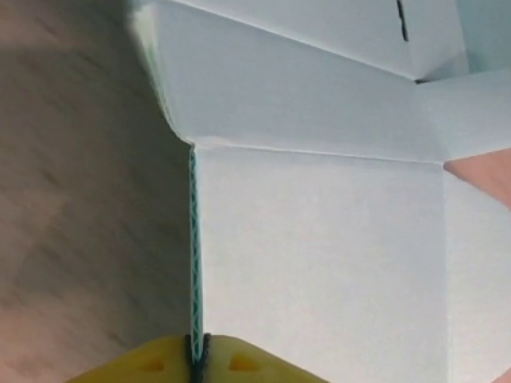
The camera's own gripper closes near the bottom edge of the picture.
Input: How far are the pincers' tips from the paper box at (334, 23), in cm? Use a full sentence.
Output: The gap between the jaw tips and the paper box at (334, 23) is about 13.6 centimetres.
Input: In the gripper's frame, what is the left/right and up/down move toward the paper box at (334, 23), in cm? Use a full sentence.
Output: To center the paper box at (334, 23) on the tool axis, the gripper moves 4.7 centimetres to the right and 3.8 centimetres up.
